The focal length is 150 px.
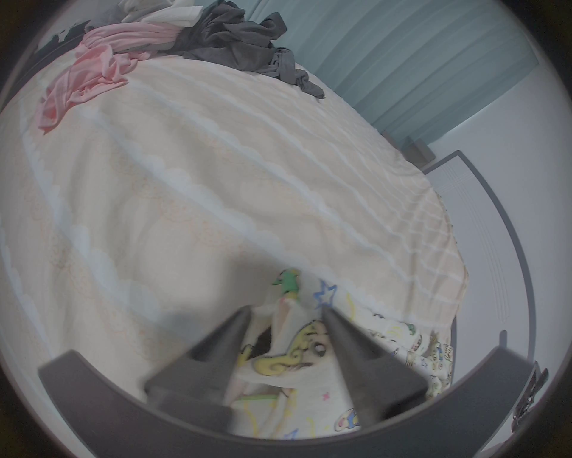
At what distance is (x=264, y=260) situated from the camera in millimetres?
112

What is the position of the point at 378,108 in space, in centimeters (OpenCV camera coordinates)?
(74.7, -96.6, 91.5)

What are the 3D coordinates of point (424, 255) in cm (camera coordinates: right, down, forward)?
(36.1, 6.8, 31.2)

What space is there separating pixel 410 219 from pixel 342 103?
2.214 feet

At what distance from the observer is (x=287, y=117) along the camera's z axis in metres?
0.224

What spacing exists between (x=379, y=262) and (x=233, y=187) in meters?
0.206

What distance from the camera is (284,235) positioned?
12.9 cm

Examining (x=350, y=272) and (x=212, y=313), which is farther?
(x=350, y=272)

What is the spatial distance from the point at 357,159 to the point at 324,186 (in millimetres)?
193

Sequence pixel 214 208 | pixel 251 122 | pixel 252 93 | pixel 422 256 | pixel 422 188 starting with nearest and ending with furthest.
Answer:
pixel 214 208
pixel 251 122
pixel 252 93
pixel 422 256
pixel 422 188

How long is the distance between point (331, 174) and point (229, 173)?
0.149 metres

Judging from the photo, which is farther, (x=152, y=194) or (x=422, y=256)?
(x=422, y=256)

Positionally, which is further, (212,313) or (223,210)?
(223,210)

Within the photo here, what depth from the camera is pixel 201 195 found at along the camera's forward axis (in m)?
0.103

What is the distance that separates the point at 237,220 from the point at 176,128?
0.365 ft

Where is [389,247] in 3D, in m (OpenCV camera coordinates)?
(0.176, 0.030, 0.229)

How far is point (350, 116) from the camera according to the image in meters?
0.544

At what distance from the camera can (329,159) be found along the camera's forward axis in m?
0.232

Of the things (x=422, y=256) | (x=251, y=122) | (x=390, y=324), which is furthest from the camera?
(x=422, y=256)

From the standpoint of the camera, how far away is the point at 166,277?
0.074m

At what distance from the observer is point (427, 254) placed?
324 millimetres

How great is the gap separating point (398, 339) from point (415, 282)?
167 mm

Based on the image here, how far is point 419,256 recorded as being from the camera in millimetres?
292
